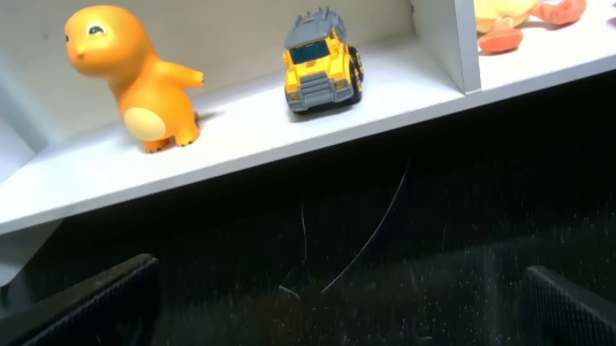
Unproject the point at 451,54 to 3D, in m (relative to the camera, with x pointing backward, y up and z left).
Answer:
(-0.283, 0.092, -0.112)

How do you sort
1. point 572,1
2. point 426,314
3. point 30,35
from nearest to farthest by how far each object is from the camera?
point 426,314 < point 572,1 < point 30,35

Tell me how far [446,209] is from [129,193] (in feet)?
0.908

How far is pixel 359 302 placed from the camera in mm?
266

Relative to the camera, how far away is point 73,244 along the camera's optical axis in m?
0.472

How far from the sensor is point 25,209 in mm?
374

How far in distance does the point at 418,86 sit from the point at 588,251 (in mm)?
171

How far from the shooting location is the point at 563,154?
315mm

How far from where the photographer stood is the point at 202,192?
0.470m

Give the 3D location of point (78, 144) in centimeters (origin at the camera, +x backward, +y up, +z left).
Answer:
(-49.7, 3.8, 30.0)

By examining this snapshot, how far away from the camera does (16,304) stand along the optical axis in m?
0.408

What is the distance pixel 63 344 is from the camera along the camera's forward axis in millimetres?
67

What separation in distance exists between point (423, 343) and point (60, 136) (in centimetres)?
54.8

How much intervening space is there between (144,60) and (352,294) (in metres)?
0.263

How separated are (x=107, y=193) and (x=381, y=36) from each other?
0.339 meters

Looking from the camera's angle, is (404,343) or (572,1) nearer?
(404,343)

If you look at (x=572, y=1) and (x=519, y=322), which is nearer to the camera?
(x=519, y=322)

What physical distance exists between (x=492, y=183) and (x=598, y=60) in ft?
0.386

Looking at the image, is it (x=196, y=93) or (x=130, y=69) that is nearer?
(x=130, y=69)

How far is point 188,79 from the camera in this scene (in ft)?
1.163

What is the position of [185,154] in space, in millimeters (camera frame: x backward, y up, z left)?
(-353, 17, 114)

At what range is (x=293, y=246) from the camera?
0.336 metres

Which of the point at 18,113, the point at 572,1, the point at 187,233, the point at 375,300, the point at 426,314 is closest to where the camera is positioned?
the point at 426,314
